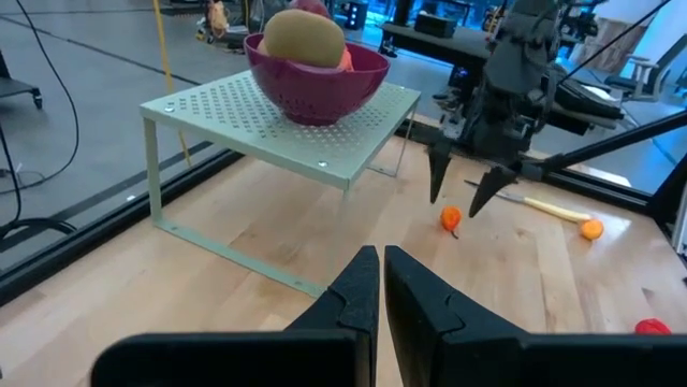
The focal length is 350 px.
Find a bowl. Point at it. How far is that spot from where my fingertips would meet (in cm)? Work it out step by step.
Where the fingertips would meet: at (378, 257), depth ≈ 11.0 cm
Bowl: at (318, 95), depth ≈ 31.6 cm
Ahead = object depth - fingertip depth = 31.6 - 11.0 = 20.6 cm
Right of the fingertips ≈ -3.5 cm
Down from the fingertips ≈ -11.1 cm
Straight-line distance = sqrt(ahead^2 + right^2 + down^2) = sqrt(20.6^2 + (-3.5)^2 + (-11.1)^2) = 23.7 cm
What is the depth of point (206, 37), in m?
4.069
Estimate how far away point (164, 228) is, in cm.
41.8
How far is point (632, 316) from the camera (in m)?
0.435
